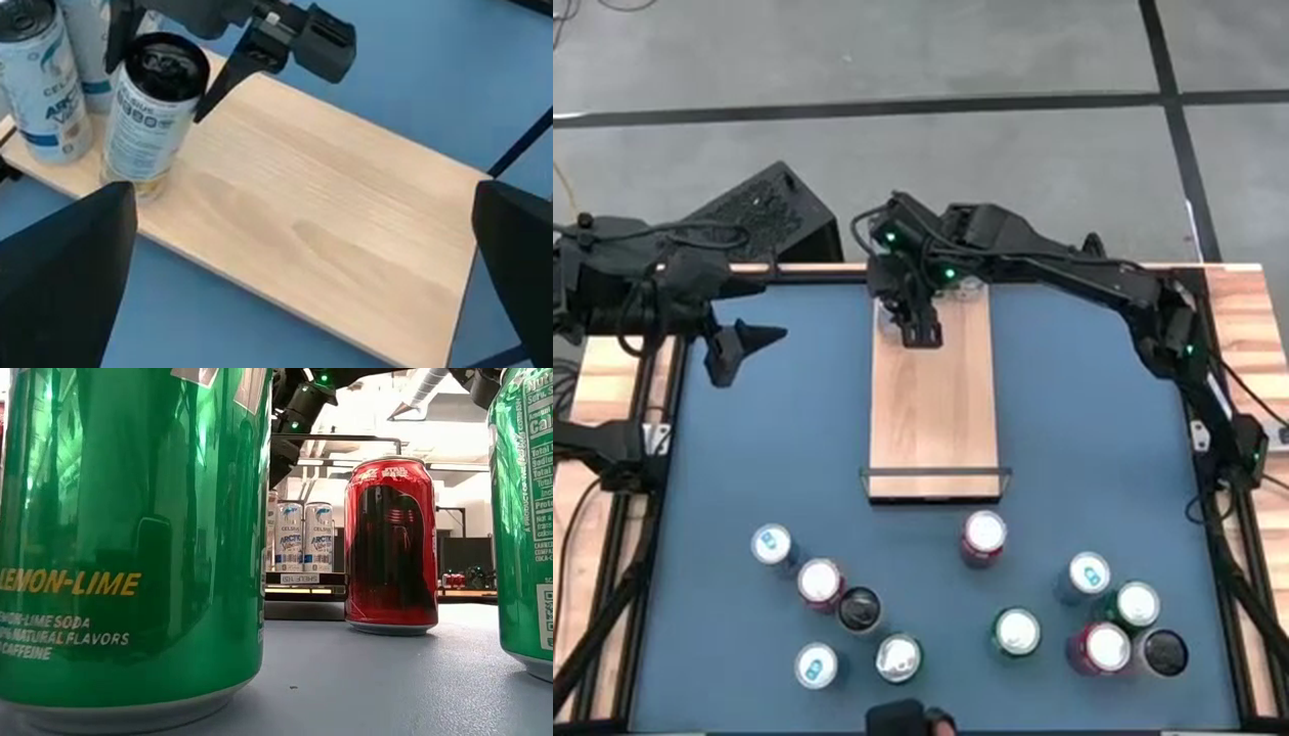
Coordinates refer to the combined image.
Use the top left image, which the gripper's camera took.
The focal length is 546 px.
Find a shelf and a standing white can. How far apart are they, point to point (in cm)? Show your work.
Shelf: pixel (335, 222), depth ~ 46.8 cm
Standing white can: pixel (153, 115), depth ~ 34.9 cm
Offset in the image plane ~ 16.3 cm
Depth offset = 46.8 - 34.9 = 11.9 cm
Distance = sqrt(offset in the image plane**2 + depth offset**2) = sqrt(16.3**2 + 11.9**2) = 20.2 cm
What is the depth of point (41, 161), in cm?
46.3
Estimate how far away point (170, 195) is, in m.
0.465
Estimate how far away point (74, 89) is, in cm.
41.5
